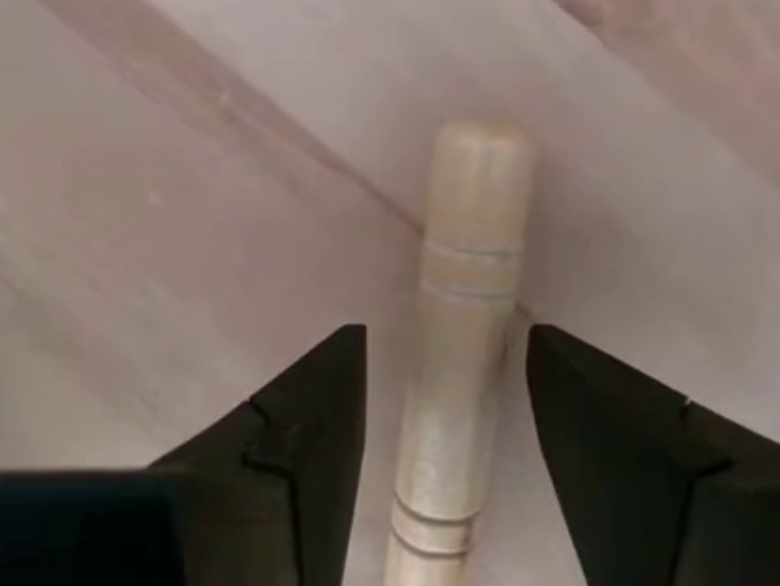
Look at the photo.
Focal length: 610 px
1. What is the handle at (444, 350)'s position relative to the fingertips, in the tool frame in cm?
left: 0.2 centimetres, up: 0.3 centimetres, back: 0.3 centimetres
